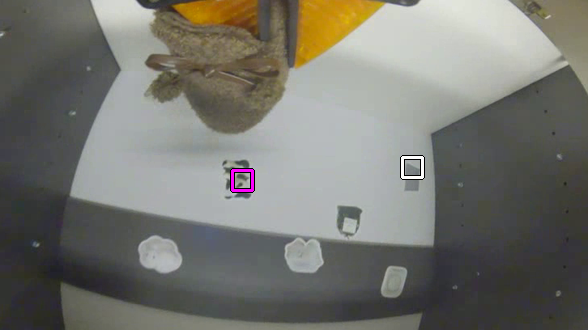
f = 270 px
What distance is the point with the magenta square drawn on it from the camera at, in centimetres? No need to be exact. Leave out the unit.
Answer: 30
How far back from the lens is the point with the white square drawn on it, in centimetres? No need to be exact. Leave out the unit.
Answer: 38
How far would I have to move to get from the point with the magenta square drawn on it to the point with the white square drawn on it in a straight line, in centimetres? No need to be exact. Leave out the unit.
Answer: 26
